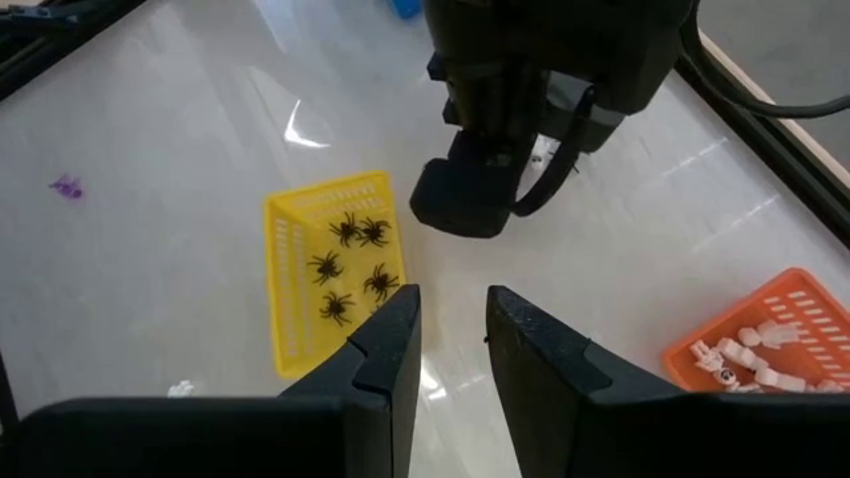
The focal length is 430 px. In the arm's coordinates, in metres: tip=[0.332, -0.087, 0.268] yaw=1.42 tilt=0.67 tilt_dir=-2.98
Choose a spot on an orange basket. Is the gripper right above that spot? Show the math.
Orange basket: pixel (769, 337)
Where the gripper would land: (509, 343)
Offset right in the image ≈ 0.189 m
Offset up in the image ≈ 0.002 m
Image right, in the arm's axes = (cos(yaw), sin(yaw)) = (cos(1.42), sin(1.42)) = (0.150, 0.989)
Image up, in the arm's axes = (-sin(yaw), cos(yaw)) = (-0.989, 0.150)
Move = offset right * image right + offset up * image up = 0.189 * (0.150, 0.989) + 0.002 * (-0.989, 0.150) = (0.026, 0.187) m
New position = tip + move = (0.332, -0.087) + (0.026, 0.187) = (0.358, 0.100) m
Length of the move = sqrt(0.026^2 + 0.187^2) = 0.189 m
Lined up (within 0.02 m)? 0.189 >= 0.02, so no
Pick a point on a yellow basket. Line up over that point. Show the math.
Yellow basket: pixel (332, 278)
Where the gripper would land: (509, 343)
Offset right in the image ≈ -0.156 m
Offset up in the image ≈ 0.058 m
Image right, in the arm's axes = (cos(yaw), sin(yaw)) = (cos(1.42), sin(1.42)) = (0.150, 0.989)
Image up, in the arm's axes = (-sin(yaw), cos(yaw)) = (-0.989, 0.150)
Move = offset right * image right + offset up * image up = -0.156 * (0.150, 0.989) + 0.058 * (-0.989, 0.150) = (-0.081, -0.146) m
New position = tip + move = (0.332, -0.087) + (-0.081, -0.146) = (0.251, -0.233) m
Length of the move = sqrt((-0.081)^2 + (-0.146)^2) = 0.167 m
Lined up already (within 0.02 m)? 0.167 >= 0.02, so no
